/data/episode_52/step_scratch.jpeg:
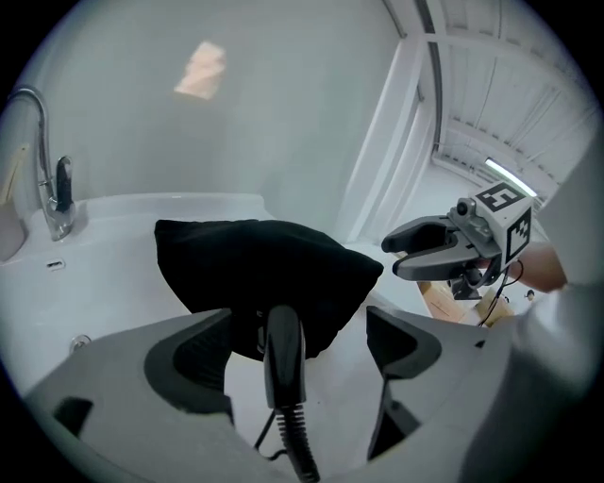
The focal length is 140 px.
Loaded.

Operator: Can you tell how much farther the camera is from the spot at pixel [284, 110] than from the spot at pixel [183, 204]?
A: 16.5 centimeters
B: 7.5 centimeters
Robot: A
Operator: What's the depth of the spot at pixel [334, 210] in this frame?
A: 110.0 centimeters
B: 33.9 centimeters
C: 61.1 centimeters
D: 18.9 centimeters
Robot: A
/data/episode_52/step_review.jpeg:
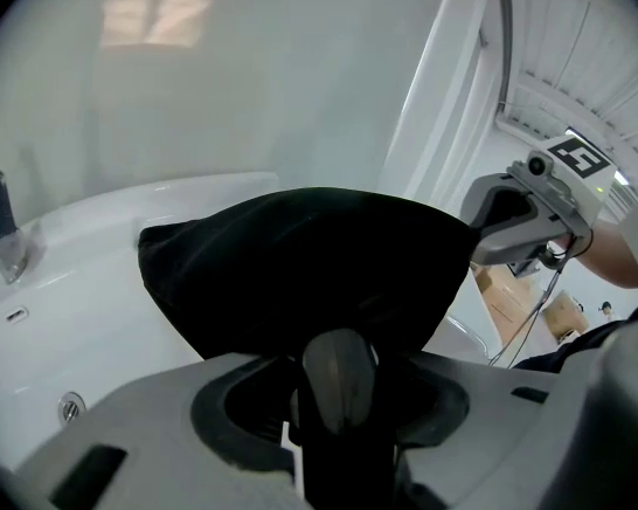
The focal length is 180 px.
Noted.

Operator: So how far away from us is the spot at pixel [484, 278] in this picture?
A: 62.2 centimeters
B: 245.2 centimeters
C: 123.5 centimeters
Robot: C
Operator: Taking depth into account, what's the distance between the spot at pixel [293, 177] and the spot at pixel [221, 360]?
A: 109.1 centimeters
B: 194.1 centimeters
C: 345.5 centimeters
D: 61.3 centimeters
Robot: D
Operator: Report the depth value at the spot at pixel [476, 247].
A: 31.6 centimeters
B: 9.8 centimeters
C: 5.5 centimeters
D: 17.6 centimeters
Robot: B
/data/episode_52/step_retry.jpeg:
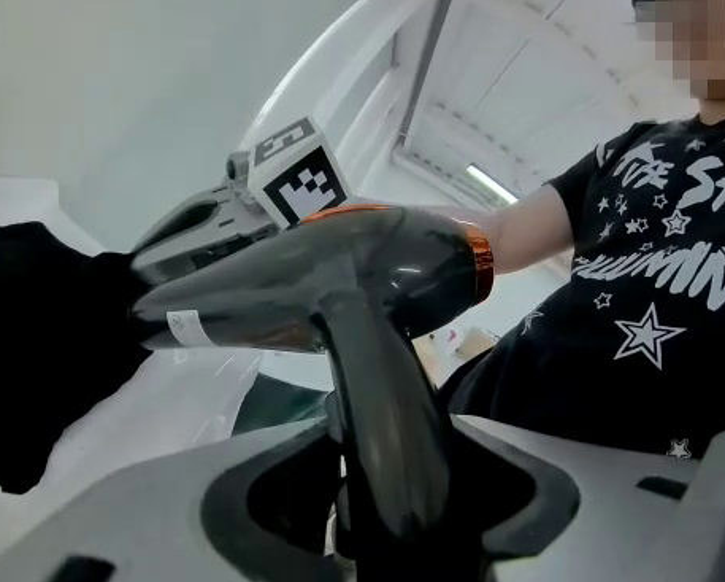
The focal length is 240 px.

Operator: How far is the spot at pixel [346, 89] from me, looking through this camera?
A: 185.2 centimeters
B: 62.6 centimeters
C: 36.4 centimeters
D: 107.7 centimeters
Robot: D
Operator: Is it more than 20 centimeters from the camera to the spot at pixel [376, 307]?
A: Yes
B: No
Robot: B
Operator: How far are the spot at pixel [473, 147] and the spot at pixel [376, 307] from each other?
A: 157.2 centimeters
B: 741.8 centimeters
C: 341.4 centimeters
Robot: C
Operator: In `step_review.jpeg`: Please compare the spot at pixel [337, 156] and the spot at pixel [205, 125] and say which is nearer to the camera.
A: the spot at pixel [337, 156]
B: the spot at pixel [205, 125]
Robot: B
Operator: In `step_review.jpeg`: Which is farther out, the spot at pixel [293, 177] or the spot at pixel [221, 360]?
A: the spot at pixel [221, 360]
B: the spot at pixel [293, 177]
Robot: B
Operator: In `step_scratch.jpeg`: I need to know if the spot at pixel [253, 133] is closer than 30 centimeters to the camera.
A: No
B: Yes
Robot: A
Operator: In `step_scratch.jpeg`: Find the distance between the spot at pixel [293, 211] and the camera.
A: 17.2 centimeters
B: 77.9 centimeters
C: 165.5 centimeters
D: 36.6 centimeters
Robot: B
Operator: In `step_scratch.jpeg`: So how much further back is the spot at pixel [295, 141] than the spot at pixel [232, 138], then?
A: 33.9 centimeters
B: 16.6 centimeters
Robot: B
